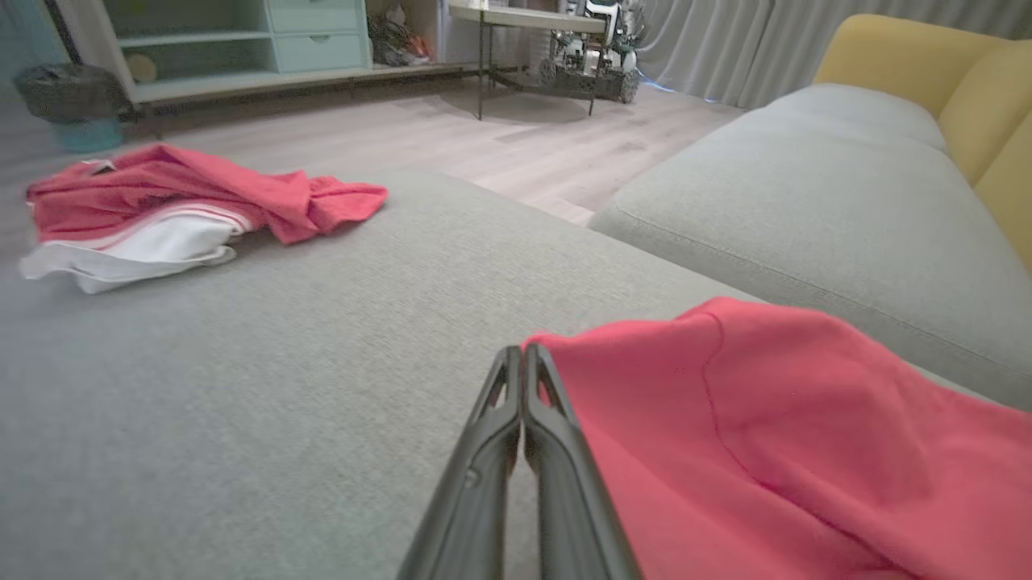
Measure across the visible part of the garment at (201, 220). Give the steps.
Actual size ≈ 8.7 cm
Edges: (185, 149), (212, 264)
Size in pixels = sqrt((212 - 185)^2 + (264 - 149)^2) = 118 px
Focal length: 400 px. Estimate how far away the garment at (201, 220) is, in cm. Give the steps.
Distance from the camera = focal length * actual size / size in pixels = 400 * 8.7 / 118 = 29.5 cm
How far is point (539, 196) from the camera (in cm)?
134.9
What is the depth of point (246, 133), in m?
1.637
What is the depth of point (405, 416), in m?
0.198
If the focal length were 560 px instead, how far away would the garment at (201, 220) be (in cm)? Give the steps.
Distance from the camera = focal length * actual size / size in pixels = 560 * 8.7 / 118 = 41.3 cm
